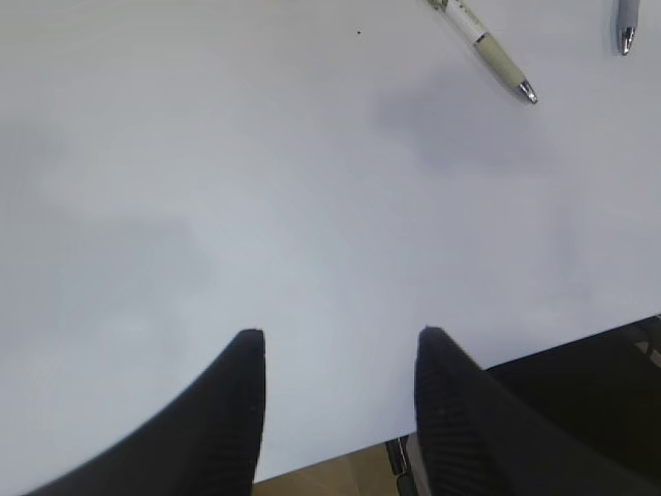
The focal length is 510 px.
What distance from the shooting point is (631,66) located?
0.33 metres

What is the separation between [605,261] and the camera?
32.8cm

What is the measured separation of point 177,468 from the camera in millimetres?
66

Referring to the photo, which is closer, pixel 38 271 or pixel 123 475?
pixel 123 475

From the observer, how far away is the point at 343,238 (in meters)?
0.34

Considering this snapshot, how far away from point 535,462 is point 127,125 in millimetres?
337

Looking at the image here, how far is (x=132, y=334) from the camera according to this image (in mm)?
339

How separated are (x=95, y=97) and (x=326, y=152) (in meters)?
0.16

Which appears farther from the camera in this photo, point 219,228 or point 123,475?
point 219,228

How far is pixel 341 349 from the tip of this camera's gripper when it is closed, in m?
0.22

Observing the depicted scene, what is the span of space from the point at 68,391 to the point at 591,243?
35.4cm

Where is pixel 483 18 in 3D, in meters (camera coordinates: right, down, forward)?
(0.101, -0.141, 0.339)

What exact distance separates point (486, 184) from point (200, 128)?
0.19 meters

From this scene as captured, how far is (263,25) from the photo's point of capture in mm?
345

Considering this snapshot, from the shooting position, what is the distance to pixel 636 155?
330 mm

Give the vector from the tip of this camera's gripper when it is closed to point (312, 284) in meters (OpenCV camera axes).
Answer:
(-0.014, 0.003, 0.214)

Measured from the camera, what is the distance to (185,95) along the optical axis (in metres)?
0.34

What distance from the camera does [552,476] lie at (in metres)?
0.07

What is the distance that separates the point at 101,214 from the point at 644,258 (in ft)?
1.17

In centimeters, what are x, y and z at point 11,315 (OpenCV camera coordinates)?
(-21.3, 5.6, 34.3)

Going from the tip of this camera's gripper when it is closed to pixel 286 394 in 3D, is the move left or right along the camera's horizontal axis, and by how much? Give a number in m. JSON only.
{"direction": "left", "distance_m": 0.031}

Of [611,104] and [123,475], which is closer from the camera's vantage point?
[123,475]

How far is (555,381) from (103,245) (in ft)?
1.10

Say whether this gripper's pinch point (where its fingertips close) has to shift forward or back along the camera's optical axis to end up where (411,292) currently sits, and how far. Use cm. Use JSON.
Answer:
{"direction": "forward", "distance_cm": 21.1}

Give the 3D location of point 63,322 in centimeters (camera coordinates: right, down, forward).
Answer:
(-17.8, 6.1, 34.1)
